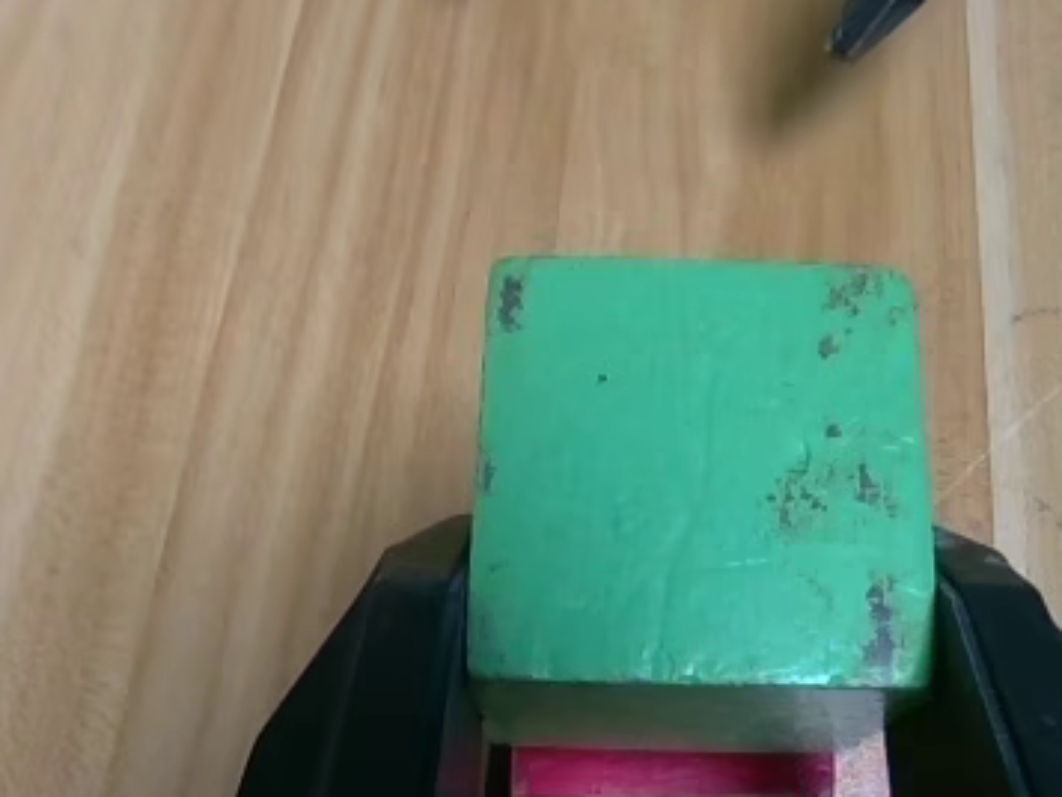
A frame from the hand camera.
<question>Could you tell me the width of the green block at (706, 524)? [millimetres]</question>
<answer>38</answer>
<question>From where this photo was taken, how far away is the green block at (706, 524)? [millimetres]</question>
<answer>99</answer>
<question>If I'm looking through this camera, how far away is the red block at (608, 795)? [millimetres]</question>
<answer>141</answer>
